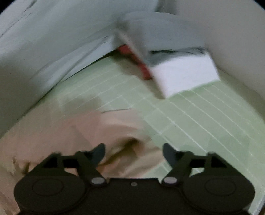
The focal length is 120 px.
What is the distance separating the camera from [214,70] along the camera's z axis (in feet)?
0.945

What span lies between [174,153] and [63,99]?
1.101ft

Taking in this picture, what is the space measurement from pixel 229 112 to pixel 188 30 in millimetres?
240

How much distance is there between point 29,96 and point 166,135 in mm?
430

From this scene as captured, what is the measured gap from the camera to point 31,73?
0.262 metres

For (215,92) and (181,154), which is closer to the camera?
(181,154)

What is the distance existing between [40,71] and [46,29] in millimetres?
136

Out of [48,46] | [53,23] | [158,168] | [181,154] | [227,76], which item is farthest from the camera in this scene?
[227,76]

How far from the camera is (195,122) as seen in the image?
23.2 centimetres

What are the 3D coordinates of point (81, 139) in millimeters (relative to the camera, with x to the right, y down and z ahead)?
(-108, 53, 231)

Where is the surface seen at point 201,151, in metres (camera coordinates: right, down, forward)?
(0.121, 0.068, 0.193)

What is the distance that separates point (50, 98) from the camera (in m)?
0.332

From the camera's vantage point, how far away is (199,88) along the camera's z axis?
0.966 feet

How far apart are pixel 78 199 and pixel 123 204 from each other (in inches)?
0.74

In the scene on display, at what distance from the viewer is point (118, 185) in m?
0.053

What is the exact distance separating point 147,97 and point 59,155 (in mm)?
237

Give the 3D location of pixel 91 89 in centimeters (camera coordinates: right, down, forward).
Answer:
(-12.2, -6.9, 33.1)

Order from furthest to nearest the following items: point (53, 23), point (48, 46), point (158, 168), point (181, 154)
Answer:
point (48, 46), point (53, 23), point (158, 168), point (181, 154)

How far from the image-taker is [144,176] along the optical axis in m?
0.161

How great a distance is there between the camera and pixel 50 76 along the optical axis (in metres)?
0.330

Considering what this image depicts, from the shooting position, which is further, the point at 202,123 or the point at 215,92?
the point at 215,92

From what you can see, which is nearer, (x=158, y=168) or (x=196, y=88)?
(x=158, y=168)

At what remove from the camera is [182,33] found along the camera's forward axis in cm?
24.7
